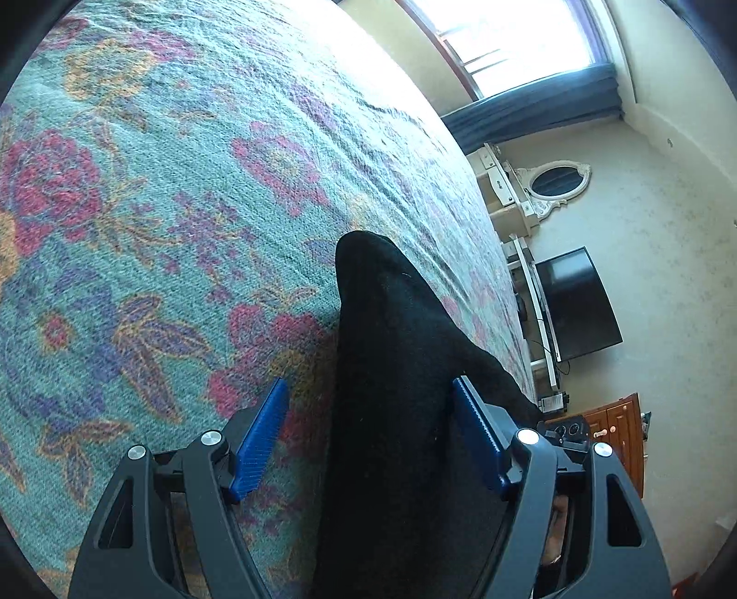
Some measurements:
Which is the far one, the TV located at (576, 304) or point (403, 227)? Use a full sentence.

Of the two, the TV located at (576, 304) and point (403, 227), the farther is the TV located at (576, 304).

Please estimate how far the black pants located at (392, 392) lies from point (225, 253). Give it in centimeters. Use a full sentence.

The black pants located at (392, 392) and point (225, 253) are 8.8 cm apart.

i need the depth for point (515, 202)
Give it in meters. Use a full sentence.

Looking through the camera, point (515, 202) is about 2.010 m away.

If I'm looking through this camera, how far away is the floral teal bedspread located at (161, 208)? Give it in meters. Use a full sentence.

The range from the camera to the floral teal bedspread located at (161, 208) is 0.083 m.

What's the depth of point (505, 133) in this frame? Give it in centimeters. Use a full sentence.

Seen from the camera, point (505, 133) lies at a depth of 239.1 cm.

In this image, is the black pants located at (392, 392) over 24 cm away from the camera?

No

